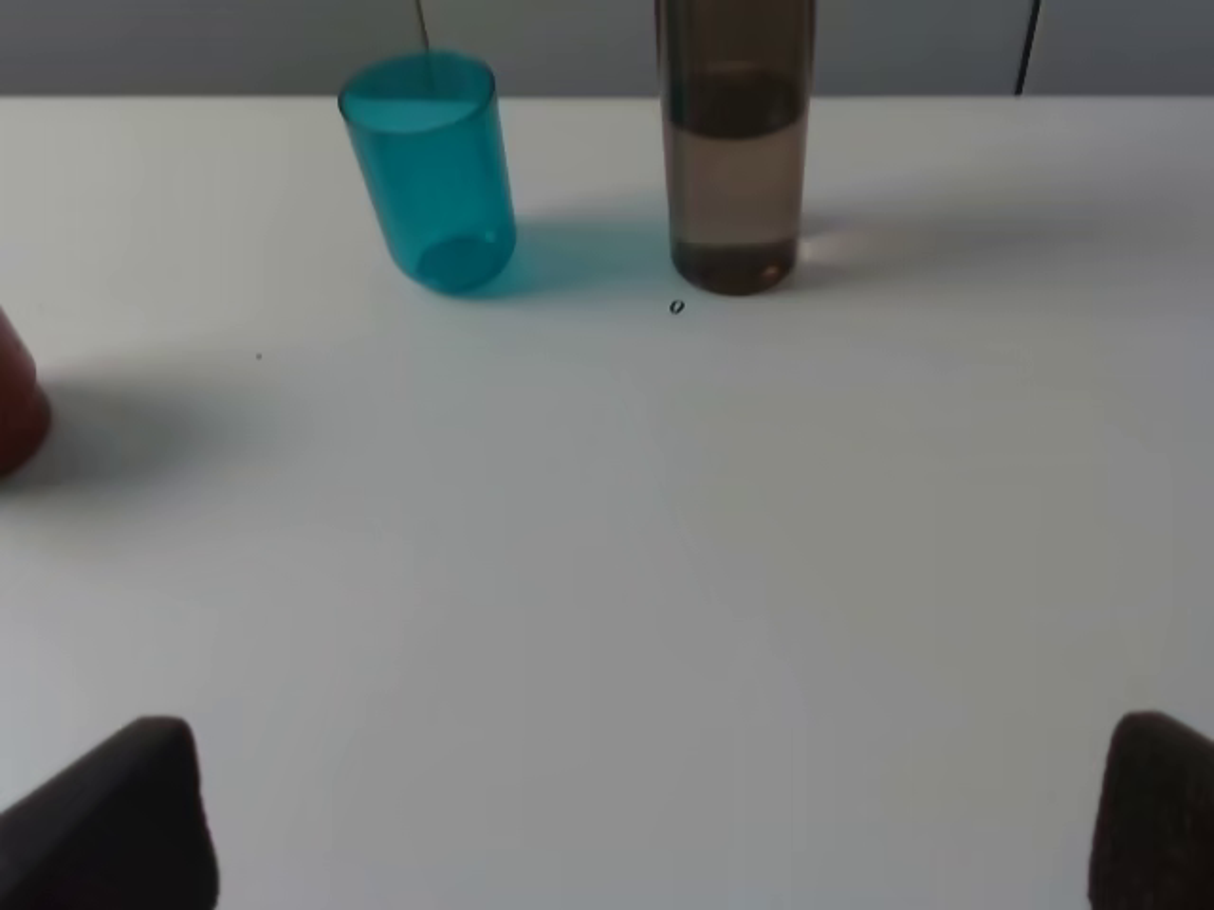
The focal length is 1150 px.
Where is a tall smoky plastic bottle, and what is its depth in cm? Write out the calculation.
Position in the image: (735, 171)
Opposite edges: (664, 147), (805, 147)
Apparent span = 805 - 664 = 141 px
Physical span ≈ 5.9 cm
Distance from the camera = focal length × physical span / apparent span = 1150 × 5.9 / 141 = 48.1 cm
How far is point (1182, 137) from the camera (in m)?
0.596
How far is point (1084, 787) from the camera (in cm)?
36.4
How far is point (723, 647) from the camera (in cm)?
40.7
